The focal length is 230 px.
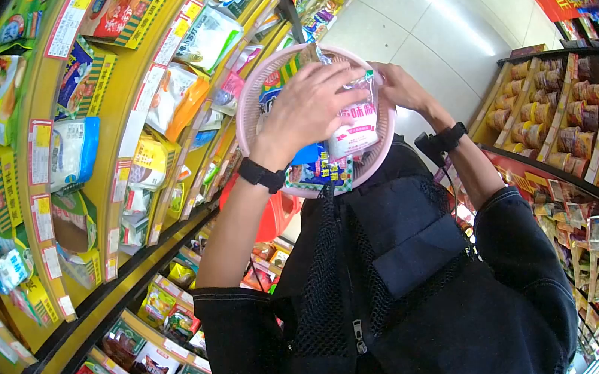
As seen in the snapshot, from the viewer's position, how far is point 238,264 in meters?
0.300

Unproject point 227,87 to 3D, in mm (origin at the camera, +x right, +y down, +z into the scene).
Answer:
(-221, -308, 638)

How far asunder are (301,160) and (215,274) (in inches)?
10.71

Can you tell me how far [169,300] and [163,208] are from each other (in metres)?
0.375

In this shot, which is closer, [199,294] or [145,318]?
[199,294]

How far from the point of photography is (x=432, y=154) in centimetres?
37.2

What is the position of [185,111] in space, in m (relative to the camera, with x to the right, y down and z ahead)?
(-0.240, -0.161, 0.425)

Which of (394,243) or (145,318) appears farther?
(145,318)

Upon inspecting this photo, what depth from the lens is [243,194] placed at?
0.289 m

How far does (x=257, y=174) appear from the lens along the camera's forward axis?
0.288 metres

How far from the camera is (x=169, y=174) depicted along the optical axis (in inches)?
20.93

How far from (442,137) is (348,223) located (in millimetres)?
219

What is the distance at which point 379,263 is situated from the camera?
0.264m

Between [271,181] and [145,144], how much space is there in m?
0.360

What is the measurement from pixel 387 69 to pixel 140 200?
2.210 feet

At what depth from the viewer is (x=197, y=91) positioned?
0.418 meters

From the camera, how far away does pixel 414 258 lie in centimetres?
25.8

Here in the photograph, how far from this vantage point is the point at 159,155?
1.555ft

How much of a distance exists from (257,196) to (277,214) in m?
0.740

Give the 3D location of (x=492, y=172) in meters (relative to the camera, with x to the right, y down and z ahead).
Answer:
(0.316, -0.028, 0.280)
